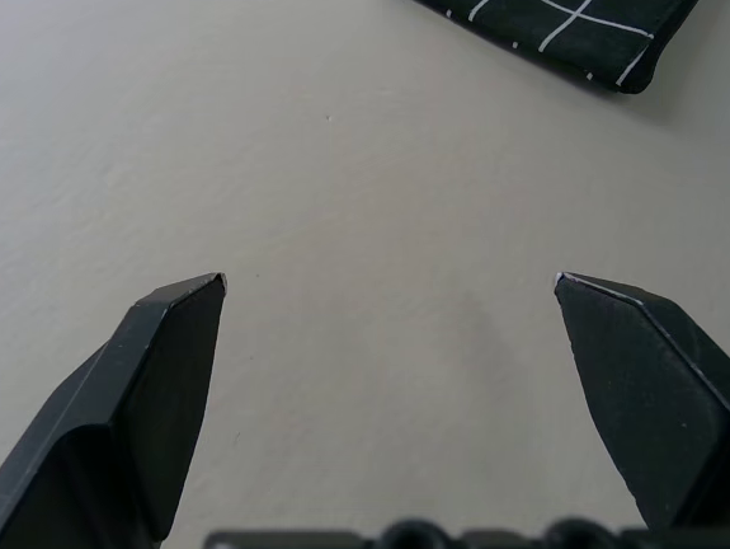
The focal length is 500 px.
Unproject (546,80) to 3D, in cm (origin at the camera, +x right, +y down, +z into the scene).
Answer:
(7.6, -8.1, 21.0)

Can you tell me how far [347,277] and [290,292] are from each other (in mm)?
18

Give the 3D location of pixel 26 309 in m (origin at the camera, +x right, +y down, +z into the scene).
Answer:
(-0.095, 0.010, 0.136)

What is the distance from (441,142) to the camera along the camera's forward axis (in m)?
0.19

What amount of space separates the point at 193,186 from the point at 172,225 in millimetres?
17

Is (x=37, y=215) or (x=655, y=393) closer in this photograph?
(x=655, y=393)

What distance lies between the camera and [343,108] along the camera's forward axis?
0.628 ft

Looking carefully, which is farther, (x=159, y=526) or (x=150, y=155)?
(x=150, y=155)

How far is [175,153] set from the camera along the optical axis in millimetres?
168

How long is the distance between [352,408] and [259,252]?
2.20 inches

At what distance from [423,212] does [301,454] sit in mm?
89

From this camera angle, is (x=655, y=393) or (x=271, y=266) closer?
(x=655, y=393)

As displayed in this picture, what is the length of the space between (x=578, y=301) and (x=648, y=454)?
0.03 m

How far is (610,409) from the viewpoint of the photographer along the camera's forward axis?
0.278ft

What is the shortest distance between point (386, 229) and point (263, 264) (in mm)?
42

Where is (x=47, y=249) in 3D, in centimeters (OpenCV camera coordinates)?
(-9.5, -0.7, 14.5)

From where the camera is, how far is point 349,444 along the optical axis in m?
0.13

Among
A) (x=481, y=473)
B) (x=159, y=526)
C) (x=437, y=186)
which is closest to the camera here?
(x=159, y=526)

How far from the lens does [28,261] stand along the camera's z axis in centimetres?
14.3

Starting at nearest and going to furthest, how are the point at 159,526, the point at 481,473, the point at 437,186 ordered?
the point at 159,526 < the point at 481,473 < the point at 437,186

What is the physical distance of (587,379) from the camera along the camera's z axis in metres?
0.09

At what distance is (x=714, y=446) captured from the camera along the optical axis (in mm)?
62

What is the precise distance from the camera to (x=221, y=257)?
0.15 meters
